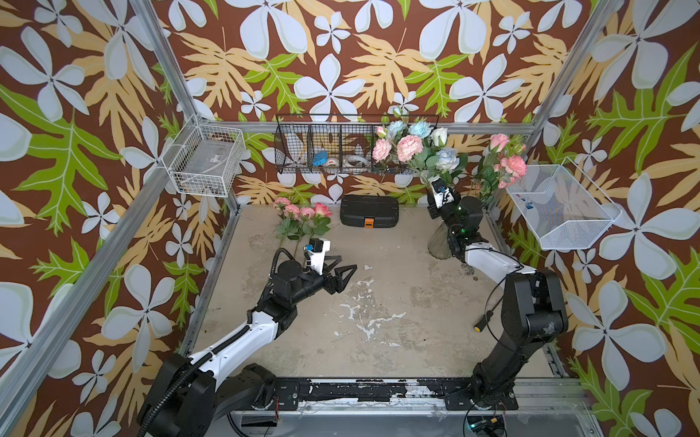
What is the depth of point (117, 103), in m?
0.630
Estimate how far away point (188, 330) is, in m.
0.921
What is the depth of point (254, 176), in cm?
114.6
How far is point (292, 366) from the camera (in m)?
0.810
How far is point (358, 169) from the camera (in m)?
0.911
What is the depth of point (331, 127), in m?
0.932
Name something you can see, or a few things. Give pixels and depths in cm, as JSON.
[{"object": "white wire basket", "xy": [204, 161], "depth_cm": 86.5}, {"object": "black tool case orange latch", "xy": [369, 211], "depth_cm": 115.0}, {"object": "tape roll in basket", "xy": [354, 160], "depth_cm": 100.1}, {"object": "black base rail", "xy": [284, 394], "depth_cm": 75.4}, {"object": "black yellow screwdriver", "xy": [478, 326], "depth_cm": 85.9}, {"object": "blue object in basket", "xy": [320, 157], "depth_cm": 97.7}]
